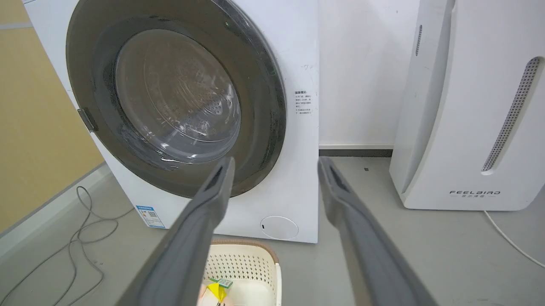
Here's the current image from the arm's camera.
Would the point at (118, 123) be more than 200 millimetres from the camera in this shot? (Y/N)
Y
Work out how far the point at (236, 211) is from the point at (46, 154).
938 millimetres
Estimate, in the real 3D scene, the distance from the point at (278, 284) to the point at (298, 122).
320 millimetres
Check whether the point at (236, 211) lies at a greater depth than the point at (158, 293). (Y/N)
Y
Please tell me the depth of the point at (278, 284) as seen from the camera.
401 millimetres
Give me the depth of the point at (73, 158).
985 millimetres
